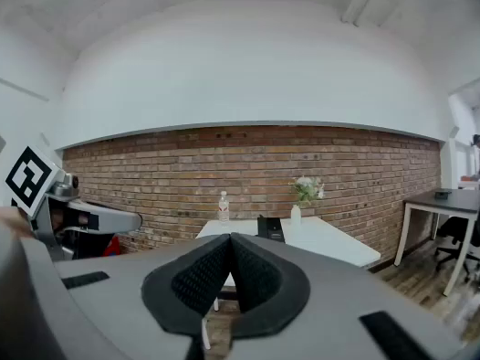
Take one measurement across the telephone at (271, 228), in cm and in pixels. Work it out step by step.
True size ≈ 12.0 cm
Opposite edges: (257, 227), (282, 230)
Apparent size = √((282 - 257)² + (230 - 227)²) = 25 px
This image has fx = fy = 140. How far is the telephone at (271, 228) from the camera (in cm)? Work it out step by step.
Depth = focal length × true size / apparent size = 140 × 12.0 / 25 = 67.2 cm
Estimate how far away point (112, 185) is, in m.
1.095
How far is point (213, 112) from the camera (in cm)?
88.7
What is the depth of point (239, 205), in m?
0.974
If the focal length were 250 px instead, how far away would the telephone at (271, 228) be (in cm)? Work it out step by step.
Depth = focal length × true size / apparent size = 250 × 12.0 / 25 = 120.0 cm
